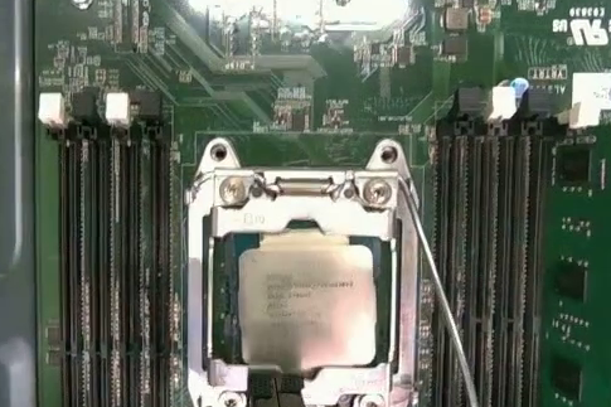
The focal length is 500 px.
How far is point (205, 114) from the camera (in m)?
0.17
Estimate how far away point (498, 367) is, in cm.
16.4
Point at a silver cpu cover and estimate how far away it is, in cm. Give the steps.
Pixel: (308, 294)
Edge pixels: (187, 288), (418, 290)
Size in pixels = √((418 − 187)² + (290 − 288)²) = 231 px
Real size ≈ 7.6 cm
Distance from the camera = focal length × real size / size in pixels = 500 × 7.6 / 231 = 16.5 cm
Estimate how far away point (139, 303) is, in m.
0.17
